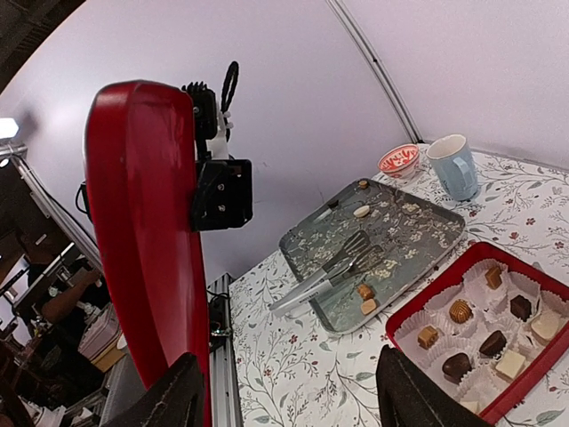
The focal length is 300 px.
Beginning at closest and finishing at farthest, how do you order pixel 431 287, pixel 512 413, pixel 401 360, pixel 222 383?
pixel 401 360 < pixel 512 413 < pixel 431 287 < pixel 222 383

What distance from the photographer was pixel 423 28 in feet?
1.74

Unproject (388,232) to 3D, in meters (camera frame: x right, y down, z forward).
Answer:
(0.207, 0.042, 0.588)

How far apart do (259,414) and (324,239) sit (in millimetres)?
425

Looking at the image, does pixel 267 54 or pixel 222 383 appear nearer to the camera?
pixel 222 383

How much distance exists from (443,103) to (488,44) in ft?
0.83

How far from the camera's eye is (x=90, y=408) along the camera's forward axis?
0.67 meters

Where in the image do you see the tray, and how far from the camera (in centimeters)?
[418, 223], 55.1 centimeters

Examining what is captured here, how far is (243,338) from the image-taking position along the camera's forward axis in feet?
1.98

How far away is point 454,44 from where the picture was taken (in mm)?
485

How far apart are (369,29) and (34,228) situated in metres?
1.25

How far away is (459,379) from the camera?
26.3 centimetres

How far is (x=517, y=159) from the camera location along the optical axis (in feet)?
1.62

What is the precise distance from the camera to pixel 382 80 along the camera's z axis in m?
0.81

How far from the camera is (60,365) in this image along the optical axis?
228.0 cm

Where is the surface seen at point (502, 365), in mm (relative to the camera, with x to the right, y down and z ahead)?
(233, 165, 240)

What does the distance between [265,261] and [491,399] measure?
0.67 m

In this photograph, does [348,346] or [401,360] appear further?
[348,346]
